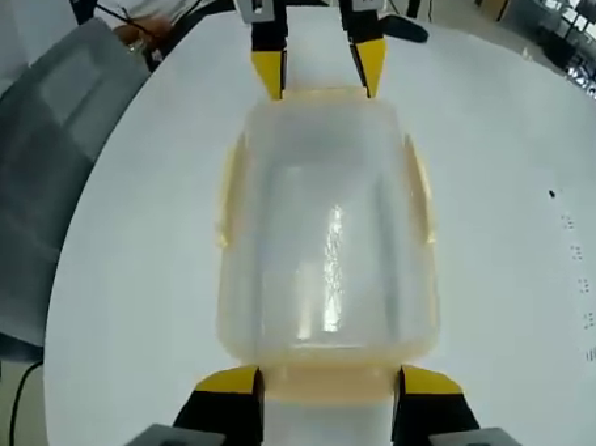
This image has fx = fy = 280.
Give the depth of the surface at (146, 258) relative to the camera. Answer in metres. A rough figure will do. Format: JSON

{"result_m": 0.22}

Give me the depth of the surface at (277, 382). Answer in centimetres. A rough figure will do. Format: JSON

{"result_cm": 11}

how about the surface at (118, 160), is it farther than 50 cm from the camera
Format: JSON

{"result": false}

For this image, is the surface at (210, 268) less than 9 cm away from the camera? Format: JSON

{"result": false}

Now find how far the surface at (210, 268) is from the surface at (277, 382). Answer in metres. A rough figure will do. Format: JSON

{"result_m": 0.13}

